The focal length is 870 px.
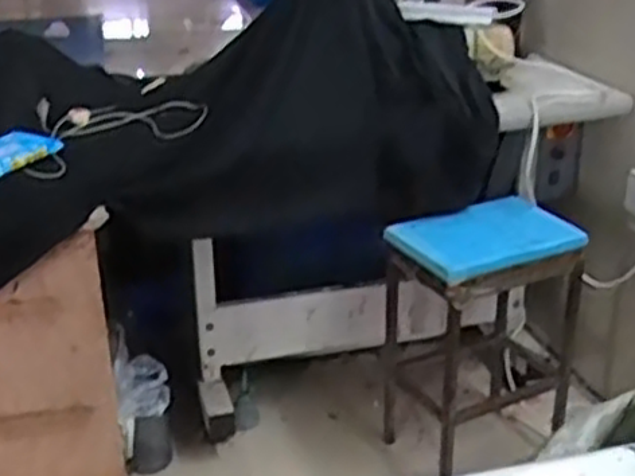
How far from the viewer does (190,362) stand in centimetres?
187.6

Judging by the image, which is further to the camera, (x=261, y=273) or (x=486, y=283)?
(x=261, y=273)

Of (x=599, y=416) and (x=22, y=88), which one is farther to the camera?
(x=22, y=88)

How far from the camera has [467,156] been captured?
5.598 feet

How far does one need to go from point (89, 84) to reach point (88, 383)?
591 mm

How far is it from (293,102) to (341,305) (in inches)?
18.69

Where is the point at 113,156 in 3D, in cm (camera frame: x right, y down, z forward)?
(-39.7, -15.9, 168.6)

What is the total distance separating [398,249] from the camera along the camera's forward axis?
165.0 centimetres

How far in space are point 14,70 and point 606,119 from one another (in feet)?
3.78

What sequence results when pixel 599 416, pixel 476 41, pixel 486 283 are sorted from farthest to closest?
pixel 476 41
pixel 486 283
pixel 599 416

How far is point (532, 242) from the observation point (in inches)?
64.00

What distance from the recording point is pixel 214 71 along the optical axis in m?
1.68

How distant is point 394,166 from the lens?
174.4 centimetres

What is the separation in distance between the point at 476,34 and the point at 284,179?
482mm

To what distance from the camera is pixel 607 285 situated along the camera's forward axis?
1.81 m

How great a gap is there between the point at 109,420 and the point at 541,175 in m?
1.04

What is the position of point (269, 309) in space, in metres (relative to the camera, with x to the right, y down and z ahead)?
(-0.104, 0.157, 1.898)

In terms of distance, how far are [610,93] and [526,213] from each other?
0.27 metres

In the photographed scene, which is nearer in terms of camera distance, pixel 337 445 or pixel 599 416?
pixel 599 416

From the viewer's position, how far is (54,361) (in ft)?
5.12

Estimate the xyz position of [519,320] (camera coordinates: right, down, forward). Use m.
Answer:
(0.473, 0.193, 2.055)

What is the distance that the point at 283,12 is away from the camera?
5.328 feet

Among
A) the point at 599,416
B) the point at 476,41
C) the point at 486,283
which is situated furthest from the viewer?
the point at 476,41
